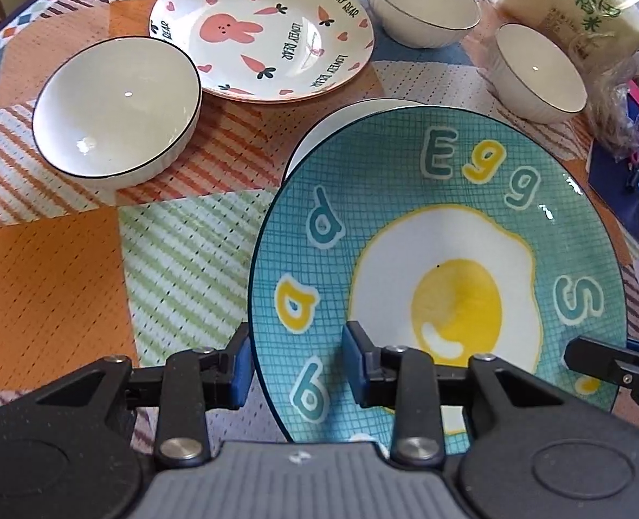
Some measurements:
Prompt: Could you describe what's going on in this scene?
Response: Several plates and white bowls are set out on a colorful patchwork-patterned cloth. A dark gripper with blue pads reaches in from the bottom of the view, close to a plate decorated with a fried egg.

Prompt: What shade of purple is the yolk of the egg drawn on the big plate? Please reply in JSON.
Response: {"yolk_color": "yellow", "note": "The yolk is not purple"}

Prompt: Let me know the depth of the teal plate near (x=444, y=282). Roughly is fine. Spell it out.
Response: Eighteen centimetres.

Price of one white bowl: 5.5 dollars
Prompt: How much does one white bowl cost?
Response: 5.5 dollars

